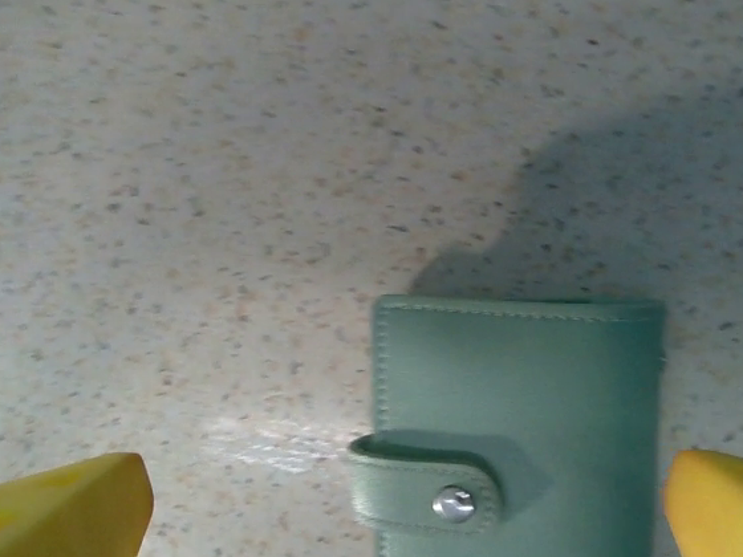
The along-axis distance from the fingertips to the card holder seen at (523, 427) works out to 1.3 in.
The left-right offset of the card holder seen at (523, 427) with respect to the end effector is 1.2 in to the right.
